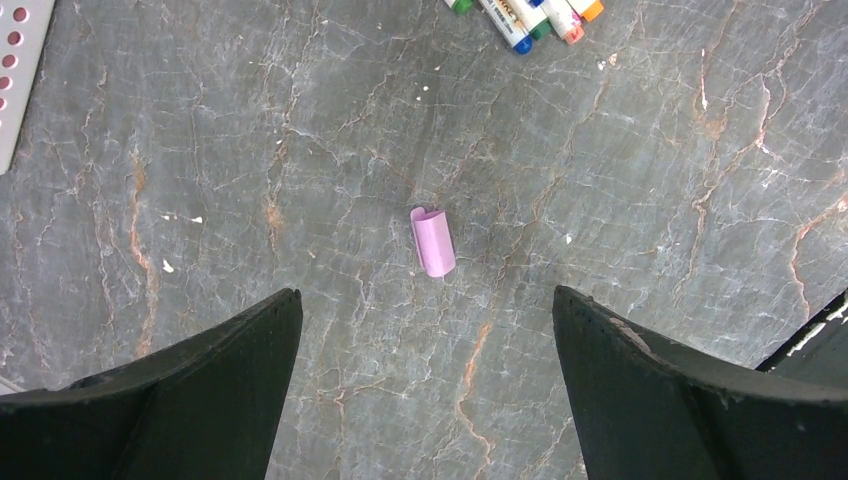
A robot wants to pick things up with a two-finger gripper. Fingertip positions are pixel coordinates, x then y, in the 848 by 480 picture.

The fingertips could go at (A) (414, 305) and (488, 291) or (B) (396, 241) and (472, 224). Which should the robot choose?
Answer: B

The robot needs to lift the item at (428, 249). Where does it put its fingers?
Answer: [[403, 243], [466, 230]]

